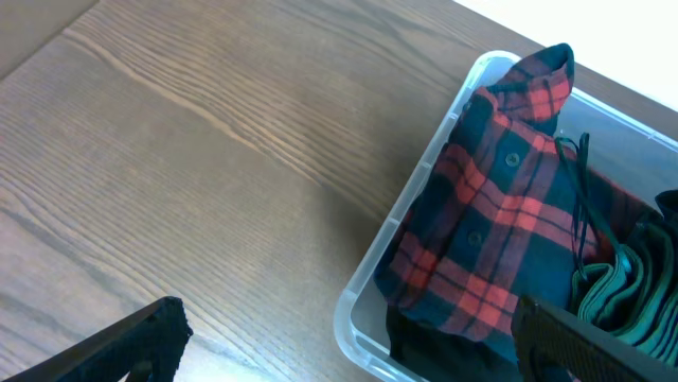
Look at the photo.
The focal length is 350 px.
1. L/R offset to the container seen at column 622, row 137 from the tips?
Maybe 239 mm to the right.
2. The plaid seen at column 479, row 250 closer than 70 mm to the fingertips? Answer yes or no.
No
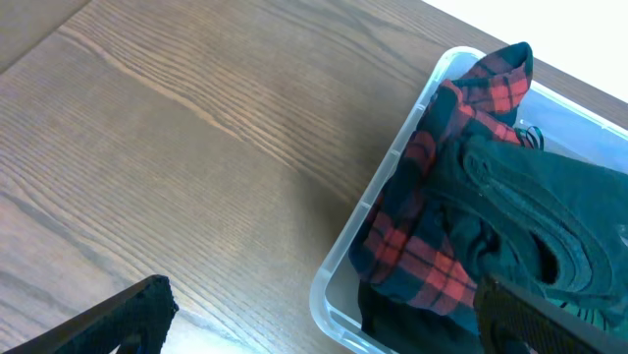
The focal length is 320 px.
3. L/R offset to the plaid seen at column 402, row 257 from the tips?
Maybe 65 mm to the right.
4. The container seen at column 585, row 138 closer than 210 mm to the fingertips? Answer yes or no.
No
